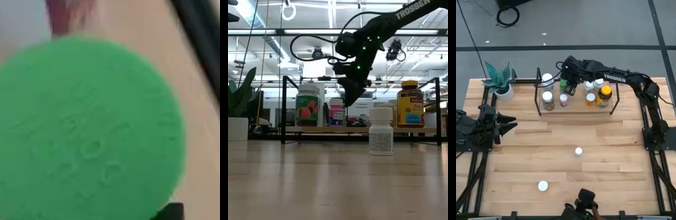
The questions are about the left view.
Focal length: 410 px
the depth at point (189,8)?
That's 0.199 m.

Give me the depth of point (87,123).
0.086 m from the camera.

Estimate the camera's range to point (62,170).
It's about 0.083 m away.

